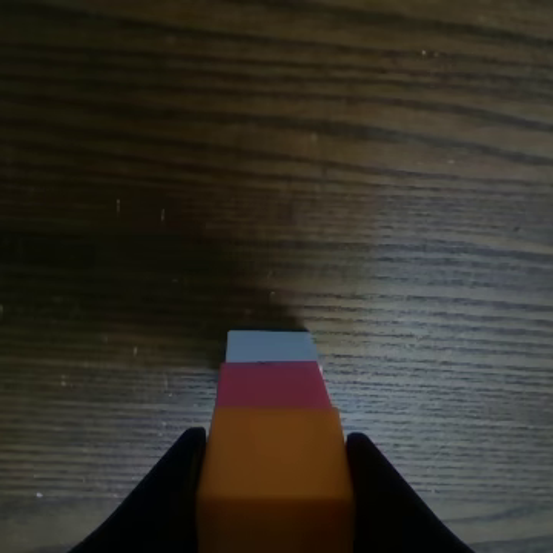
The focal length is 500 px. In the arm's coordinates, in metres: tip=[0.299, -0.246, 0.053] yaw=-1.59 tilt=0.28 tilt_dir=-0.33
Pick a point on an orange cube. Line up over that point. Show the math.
Orange cube: at (268, 452)
Spot straight below the gripper: (271, 461)
Error right in the picture: about -0.001 m
Error up in the picture: about 0.006 m
Picture right, in the arm's axes = (cos(yaw), sin(yaw)) = (cos(-1.59), sin(-1.59)) = (-0.019, -1.000)
Picture up, in the arm's axes = (-sin(yaw), cos(yaw)) = (1.000, -0.019)
Move = error right * picture right + error up * picture up = -0.001 * (-0.019, -1.000) + 0.006 * (1.000, -0.019) = (0.006, 0.001) m
Goal = tip + move = (0.299, -0.246) + (0.006, 0.001) = (0.305, -0.245) m
Length of the move = sqrt(0.006^2 + 0.001^2) = 0.006 m
Lined up before moving (within 0.02 m)? 0.006 < 0.02, so yes
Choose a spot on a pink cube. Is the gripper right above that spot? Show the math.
Pink cube: at (275, 386)
Spot straight below the gripper: (271, 461)
Error right in the picture: about 0.003 m
Error up in the picture: about 0.005 m
Picture right, in the arm's axes = (cos(yaw), sin(yaw)) = (cos(-1.59), sin(-1.59)) = (-0.019, -1.000)
Picture up, in the arm's axes = (-sin(yaw), cos(yaw)) = (1.000, -0.019)
Move = error right * picture right + error up * picture up = 0.003 * (-0.019, -1.000) + 0.005 * (1.000, -0.019) = (0.005, -0.003) m
Goal = tip + move = (0.299, -0.246) + (0.005, -0.003) = (0.304, -0.249) m
Length of the move = sqrt(0.005^2 + (-0.003)^2) = 0.006 m
Lined up (within 0.02 m)? 0.006 < 0.02, so yes
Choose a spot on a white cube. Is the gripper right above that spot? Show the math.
White cube: at (268, 346)
Spot straight below the gripper: (271, 461)
Error right in the picture: about 0.003 m
Error up in the picture: about 0.006 m
Picture right, in the arm's axes = (cos(yaw), sin(yaw)) = (cos(-1.59), sin(-1.59)) = (-0.019, -1.000)
Picture up, in the arm's axes = (-sin(yaw), cos(yaw)) = (1.000, -0.019)
Move = error right * picture right + error up * picture up = 0.003 * (-0.019, -1.000) + 0.006 * (1.000, -0.019) = (0.006, -0.003) m
Goal = tip + move = (0.299, -0.246) + (0.006, -0.003) = (0.305, -0.249) m
Length of the move = sqrt(0.006^2 + (-0.003)^2) = 0.007 m
Lined up (within 0.02 m)? 0.007 < 0.02, so yes
